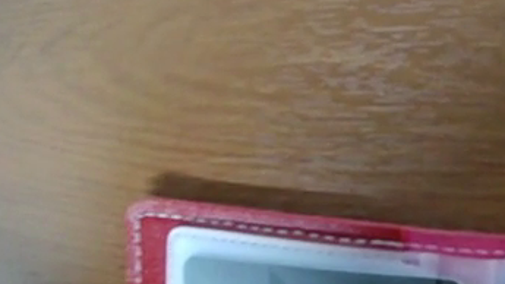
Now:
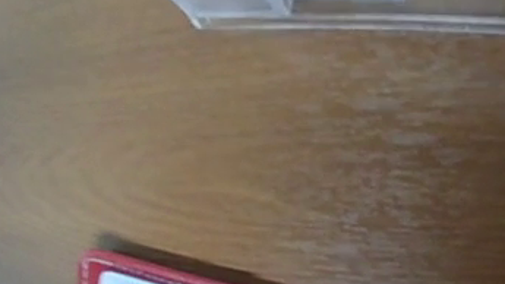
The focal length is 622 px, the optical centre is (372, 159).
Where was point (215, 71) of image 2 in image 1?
out of view
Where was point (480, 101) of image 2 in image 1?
out of view
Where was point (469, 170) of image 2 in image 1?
out of view
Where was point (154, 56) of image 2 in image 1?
out of view
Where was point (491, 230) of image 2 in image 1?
out of view
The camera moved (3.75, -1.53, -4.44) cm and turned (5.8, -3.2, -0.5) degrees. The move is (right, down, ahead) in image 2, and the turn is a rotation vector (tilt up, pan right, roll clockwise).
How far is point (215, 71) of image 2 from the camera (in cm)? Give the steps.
Match in image 1: out of view, so can't triangulate
Depth ≈ 16.7 cm
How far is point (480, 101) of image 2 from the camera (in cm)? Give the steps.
Match in image 1: out of view, so can't triangulate
Depth ≈ 14.0 cm
